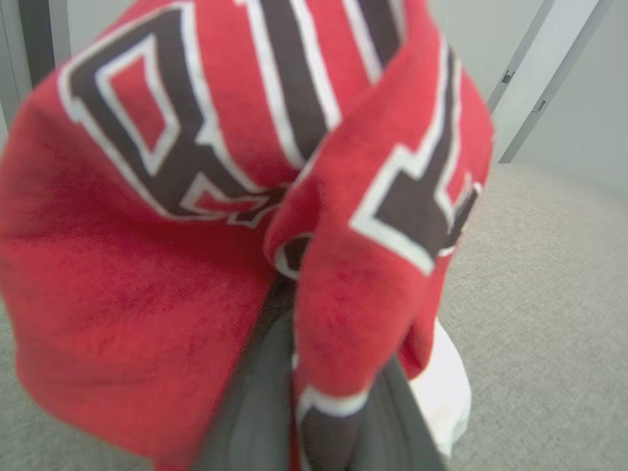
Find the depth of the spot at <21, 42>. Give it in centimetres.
34.9 cm
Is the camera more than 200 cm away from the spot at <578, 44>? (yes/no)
no
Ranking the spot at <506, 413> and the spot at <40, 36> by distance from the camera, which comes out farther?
the spot at <40, 36>
